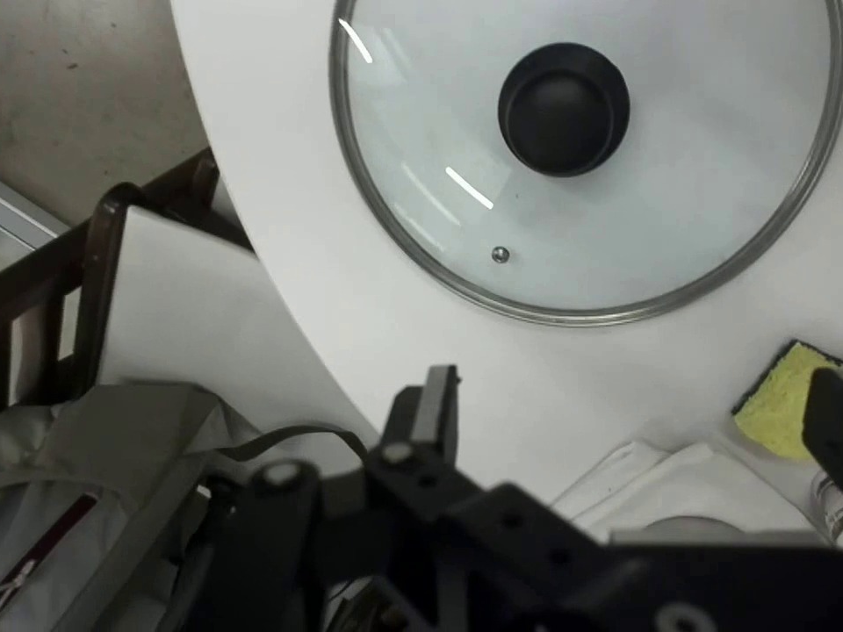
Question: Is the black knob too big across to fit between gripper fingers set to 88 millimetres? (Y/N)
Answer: N

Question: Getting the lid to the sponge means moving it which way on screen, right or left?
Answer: right

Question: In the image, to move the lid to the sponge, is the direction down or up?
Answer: down

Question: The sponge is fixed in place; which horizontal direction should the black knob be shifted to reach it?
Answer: right

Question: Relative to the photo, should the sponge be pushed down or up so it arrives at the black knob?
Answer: up

